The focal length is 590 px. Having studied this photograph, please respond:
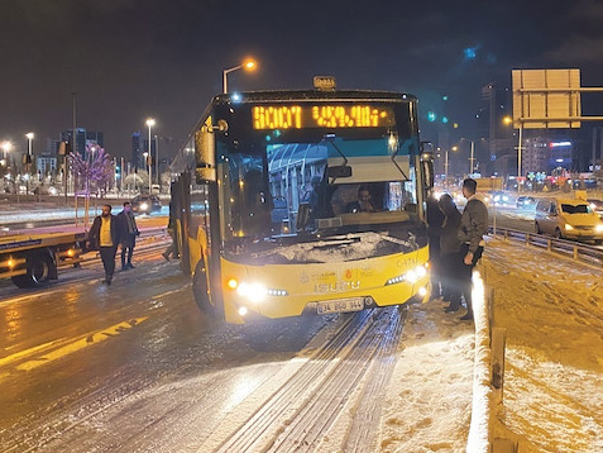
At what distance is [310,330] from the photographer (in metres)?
8.86

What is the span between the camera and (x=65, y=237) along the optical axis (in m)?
15.4

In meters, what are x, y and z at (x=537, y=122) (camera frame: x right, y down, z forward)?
(9.97, -4.40, 24.26)

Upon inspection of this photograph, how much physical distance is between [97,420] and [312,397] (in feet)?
6.64

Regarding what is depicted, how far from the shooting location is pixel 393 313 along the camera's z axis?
32.5 feet

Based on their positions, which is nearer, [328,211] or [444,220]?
[328,211]

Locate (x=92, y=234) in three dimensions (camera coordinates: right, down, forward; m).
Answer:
(-4.94, 0.19, 14.29)

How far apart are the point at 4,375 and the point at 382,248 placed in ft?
15.9

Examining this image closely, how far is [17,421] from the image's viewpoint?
5611 mm

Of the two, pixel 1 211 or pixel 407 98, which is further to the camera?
pixel 1 211

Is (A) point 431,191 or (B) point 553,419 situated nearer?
(B) point 553,419

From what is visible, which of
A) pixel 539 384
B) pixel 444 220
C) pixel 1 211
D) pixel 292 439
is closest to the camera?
pixel 292 439

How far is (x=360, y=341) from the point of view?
26.7ft

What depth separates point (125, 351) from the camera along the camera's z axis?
26.8 feet

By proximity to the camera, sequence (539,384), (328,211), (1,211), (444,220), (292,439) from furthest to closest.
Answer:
(1,211) > (444,220) > (328,211) > (539,384) > (292,439)

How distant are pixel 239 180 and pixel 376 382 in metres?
3.08

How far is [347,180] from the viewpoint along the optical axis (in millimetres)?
7833

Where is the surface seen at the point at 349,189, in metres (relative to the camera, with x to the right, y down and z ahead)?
(0.64, -0.50, 7.84)

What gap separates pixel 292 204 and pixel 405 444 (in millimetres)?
3775

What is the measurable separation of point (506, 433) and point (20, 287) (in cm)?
1348

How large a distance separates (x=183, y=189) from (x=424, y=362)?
772cm

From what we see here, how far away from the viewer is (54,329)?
9.71 m

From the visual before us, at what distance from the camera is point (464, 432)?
475 cm
